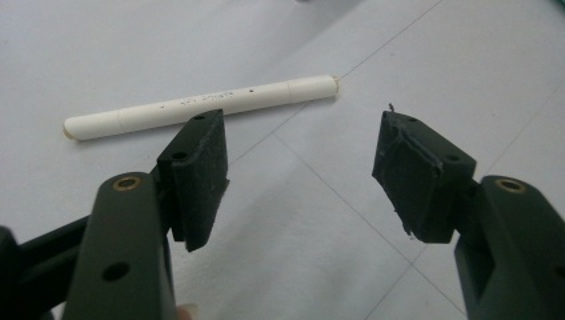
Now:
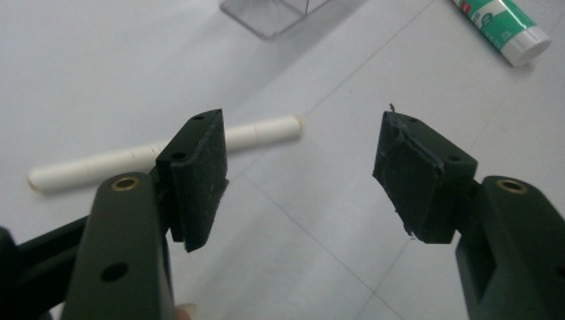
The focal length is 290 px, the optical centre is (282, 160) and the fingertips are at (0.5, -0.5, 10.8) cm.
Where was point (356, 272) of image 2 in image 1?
[392, 241]
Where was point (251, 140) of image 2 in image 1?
[283, 100]
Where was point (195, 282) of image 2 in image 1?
[218, 236]
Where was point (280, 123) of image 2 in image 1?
[316, 83]
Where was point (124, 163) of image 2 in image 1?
[155, 116]
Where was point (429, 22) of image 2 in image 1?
out of view
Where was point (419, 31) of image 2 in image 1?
out of view
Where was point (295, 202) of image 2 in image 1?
[327, 164]
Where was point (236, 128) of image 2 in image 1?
[269, 86]
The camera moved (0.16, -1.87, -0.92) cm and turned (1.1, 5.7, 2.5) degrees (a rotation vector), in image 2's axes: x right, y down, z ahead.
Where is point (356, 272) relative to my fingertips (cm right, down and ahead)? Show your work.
Match in image 1: (392, 241)
Lens distortion: small
Without the rotation = (392, 241) rotated by (-1.1, -5.7, -2.5) degrees = (364, 240)
Parallax in y = 240 - 272 = -32 px
Pixels from centre = 240 - 160 = 80 px
Depth = (focal length * move down - pixels from centre * move ahead) / parallax = (290 * (-1.87) - 80 * (-0.92)) / (-32) = (-542.3 - (-73.6)) / (-32) = -468.7 / (-32) = 14.6 cm
Right of the camera = (x - centre x) * depth / focal length = (356 - 282) * 14.6 / 290 = 3.7 cm
Down from the camera = (y - centre y) * depth / focal length = (272 - 160) * 14.6 / 290 = 5.6 cm
From the fingertips = (right, down, depth) - fingertips = (3.7, 5.6, 14.6) - (0.5, -0.5, 10.8) = (3.2, 6.1, 3.8) cm
Between the fingers? no
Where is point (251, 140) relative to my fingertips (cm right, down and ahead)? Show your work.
Match in image 1: (283, 100)
Lens distortion: small
Without the rotation = (283, 100) rotated by (-1.1, -5.7, -2.5) degrees = (252, 106)
Parallax in y = 106 - 140 = -34 px
Pixels from centre = 106 - 160 = -54 px
Depth = (focal length * move down - pixels from centre * move ahead) / parallax = (290 * (-1.87) - (-54) * (-0.92)) / (-34) = (-542.3 - 49.68) / (-34) = -591.98 / (-34) = 17.4 cm
Right of the camera = (x - centre x) * depth / focal length = (251 - 282) * 17.4 / 290 = -1.9 cm
Down from the camera = (y - centre y) * depth / focal length = (140 - 160) * 17.4 / 290 = -1.2 cm
From the fingertips = (right, down, depth) - fingertips = (-1.9, -1.2, 17.4) - (0.5, -0.5, 10.8) = (-2.4, -0.7, 6.6) cm
Between the fingers? no
